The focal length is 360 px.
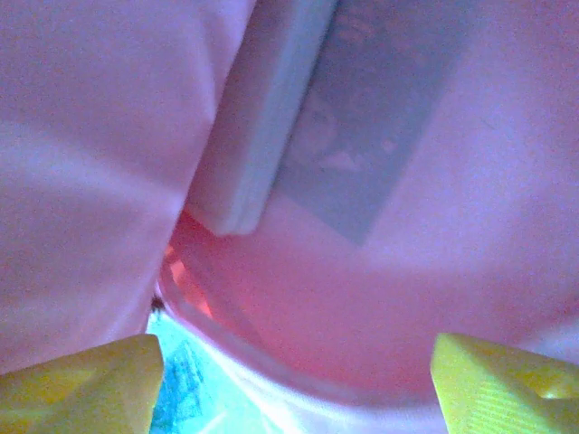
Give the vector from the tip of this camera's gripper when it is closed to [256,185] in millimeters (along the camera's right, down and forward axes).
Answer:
(-22, -56, 123)

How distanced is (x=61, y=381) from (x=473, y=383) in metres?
0.09

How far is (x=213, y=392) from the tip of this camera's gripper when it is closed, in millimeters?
304

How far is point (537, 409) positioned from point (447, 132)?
13.6 centimetres

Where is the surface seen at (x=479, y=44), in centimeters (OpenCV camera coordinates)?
(8.5, -8.0, 15.8)

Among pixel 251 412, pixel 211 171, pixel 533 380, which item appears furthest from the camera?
pixel 251 412

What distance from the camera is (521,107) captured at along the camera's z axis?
15.4cm

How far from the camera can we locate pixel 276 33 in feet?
0.64

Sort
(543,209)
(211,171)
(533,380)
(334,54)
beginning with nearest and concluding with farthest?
(533,380) → (543,209) → (334,54) → (211,171)

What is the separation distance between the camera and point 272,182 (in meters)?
0.22

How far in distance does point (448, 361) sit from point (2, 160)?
0.12m

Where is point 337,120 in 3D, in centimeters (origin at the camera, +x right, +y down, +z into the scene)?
(2.6, -5.4, 19.2)

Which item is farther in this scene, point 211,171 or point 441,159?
point 211,171

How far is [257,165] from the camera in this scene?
0.703 feet

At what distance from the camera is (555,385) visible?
7.0 cm

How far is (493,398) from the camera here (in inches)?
2.62

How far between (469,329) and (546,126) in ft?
0.31

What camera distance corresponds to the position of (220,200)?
22.9cm

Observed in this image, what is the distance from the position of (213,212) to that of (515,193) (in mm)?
170

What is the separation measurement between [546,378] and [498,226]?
10.1 centimetres

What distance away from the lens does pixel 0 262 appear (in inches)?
3.59

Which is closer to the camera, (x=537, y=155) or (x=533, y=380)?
(x=533, y=380)

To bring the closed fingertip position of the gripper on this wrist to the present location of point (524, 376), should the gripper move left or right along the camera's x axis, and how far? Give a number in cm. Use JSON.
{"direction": "right", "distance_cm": 4.6}

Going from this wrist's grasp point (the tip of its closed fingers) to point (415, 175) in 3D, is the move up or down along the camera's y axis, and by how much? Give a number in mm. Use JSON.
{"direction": "up", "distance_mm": 57}

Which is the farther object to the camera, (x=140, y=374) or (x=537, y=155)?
(x=537, y=155)

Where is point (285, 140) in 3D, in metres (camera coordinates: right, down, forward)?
(-0.003, -0.048, 0.214)

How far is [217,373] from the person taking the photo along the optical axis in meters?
0.35
